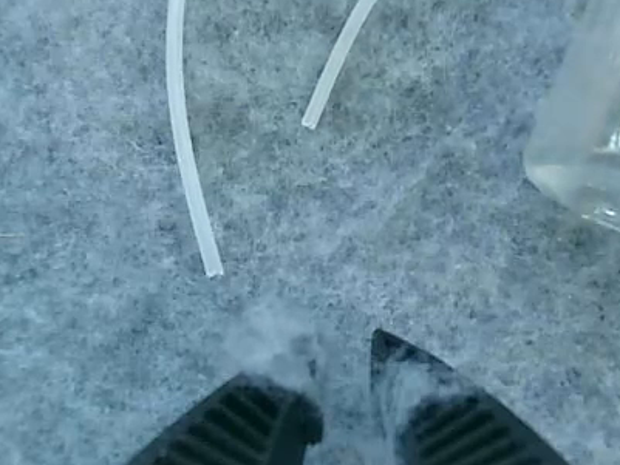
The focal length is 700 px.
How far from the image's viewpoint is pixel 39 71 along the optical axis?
15.7cm

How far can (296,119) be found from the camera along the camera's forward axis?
0.144 m

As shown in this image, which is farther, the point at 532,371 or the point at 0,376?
the point at 0,376

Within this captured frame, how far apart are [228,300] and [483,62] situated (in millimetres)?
70

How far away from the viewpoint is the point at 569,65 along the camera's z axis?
0.134 metres

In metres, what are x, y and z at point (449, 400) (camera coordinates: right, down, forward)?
(0.022, 0.026, 0.107)

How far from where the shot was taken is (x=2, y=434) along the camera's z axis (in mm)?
149

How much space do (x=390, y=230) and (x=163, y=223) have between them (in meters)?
0.047

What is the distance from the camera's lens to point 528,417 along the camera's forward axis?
5.06 inches

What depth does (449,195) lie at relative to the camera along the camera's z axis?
136 millimetres

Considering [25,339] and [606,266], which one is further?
[25,339]

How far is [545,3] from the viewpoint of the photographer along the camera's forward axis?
0.137 m

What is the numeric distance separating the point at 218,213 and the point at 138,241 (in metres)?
0.018

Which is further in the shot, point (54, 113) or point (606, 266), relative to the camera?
point (54, 113)

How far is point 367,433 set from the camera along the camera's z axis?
135 mm

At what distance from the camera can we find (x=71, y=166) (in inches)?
6.00

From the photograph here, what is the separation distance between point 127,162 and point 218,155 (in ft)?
0.065

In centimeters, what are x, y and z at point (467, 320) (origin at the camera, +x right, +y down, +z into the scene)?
(3.0, 1.7, 13.2)

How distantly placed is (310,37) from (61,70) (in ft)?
0.179

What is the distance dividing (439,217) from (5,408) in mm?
98

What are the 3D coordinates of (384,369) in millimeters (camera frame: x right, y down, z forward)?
(13, 23, 117)
